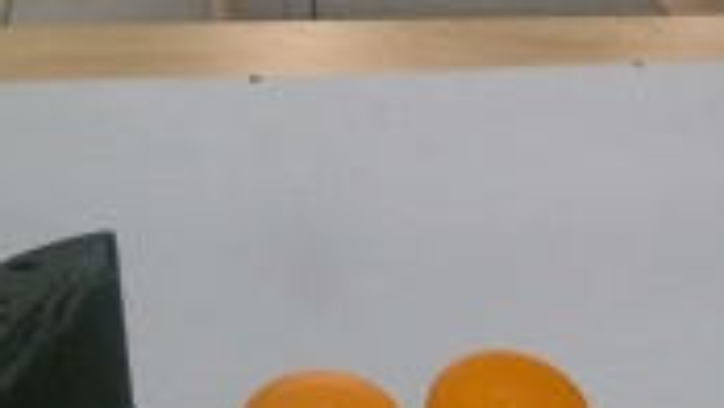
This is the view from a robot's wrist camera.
Q1. I'd like the distance from the camera to the point at (301, 243). In inches, please. A rough figure will do.
A1. 13 inches, roughly.

Q2. I'd like the distance from the camera to the point at (426, 360). In inches, please. A rough figure will do.
A2. 11 inches, roughly.

Q3. I'd like the distance from the camera to the point at (522, 147). In inches, please. A rough figure will do.
A3. 16 inches, roughly.

